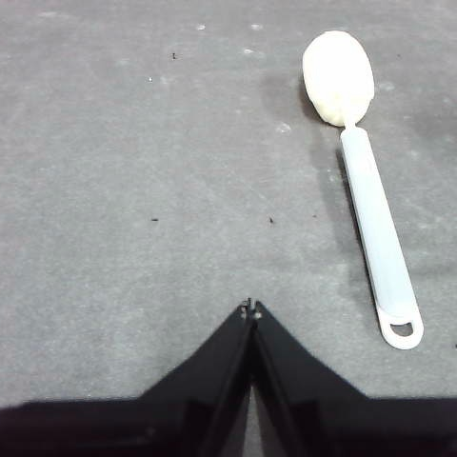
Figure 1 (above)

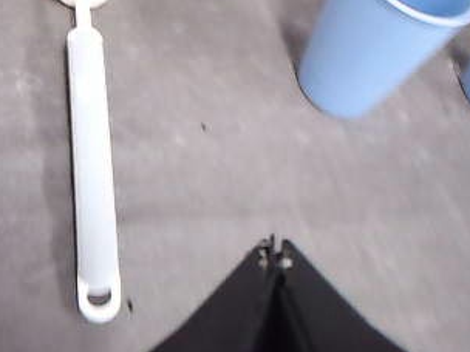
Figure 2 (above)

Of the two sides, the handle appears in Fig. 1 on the right.
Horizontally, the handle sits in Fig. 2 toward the left.
